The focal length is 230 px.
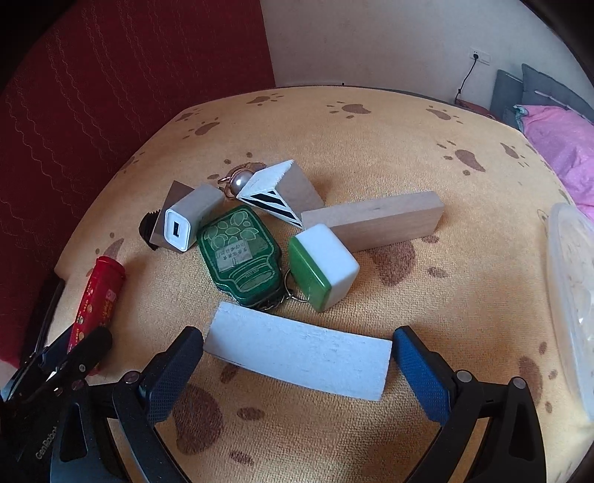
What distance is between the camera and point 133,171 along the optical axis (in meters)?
0.26

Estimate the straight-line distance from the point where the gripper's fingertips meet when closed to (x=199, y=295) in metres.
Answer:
0.07

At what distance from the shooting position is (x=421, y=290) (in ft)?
0.40

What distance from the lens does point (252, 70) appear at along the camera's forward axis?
0.79 metres

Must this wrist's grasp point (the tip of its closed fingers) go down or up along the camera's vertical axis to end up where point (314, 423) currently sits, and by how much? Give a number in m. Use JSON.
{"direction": "down", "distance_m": 0.043}

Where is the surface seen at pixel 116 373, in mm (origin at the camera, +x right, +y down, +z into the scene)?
(-129, 79, 110)

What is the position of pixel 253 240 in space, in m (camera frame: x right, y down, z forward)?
(-0.026, -0.012, 0.131)

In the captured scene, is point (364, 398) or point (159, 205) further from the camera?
point (159, 205)

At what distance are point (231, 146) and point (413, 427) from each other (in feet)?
0.97

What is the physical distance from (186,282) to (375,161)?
0.614 ft

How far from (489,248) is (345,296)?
0.402 ft

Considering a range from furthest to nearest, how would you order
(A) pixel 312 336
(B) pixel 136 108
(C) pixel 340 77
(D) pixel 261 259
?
(C) pixel 340 77, (B) pixel 136 108, (D) pixel 261 259, (A) pixel 312 336

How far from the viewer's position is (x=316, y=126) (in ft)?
0.77

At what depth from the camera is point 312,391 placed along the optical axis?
102 millimetres

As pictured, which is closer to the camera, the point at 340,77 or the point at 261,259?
the point at 261,259

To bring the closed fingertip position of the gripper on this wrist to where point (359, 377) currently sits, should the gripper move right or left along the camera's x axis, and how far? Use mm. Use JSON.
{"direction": "right", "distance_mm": 26}

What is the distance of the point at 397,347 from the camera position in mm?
101

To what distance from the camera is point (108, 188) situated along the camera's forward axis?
9.88 inches

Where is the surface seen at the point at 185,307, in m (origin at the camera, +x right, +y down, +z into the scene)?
(-0.073, 0.029, 0.134)

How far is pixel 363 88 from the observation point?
0.31m

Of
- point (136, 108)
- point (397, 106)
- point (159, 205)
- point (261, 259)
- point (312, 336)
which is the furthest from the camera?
point (136, 108)

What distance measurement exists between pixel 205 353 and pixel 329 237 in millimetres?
94

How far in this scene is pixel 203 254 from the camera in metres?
0.13

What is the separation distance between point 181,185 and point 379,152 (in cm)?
18.6

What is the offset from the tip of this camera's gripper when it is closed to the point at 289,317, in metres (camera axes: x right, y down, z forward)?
(-0.006, -0.006, -0.005)

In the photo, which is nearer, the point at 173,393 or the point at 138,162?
the point at 173,393

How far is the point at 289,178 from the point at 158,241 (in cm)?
10.1
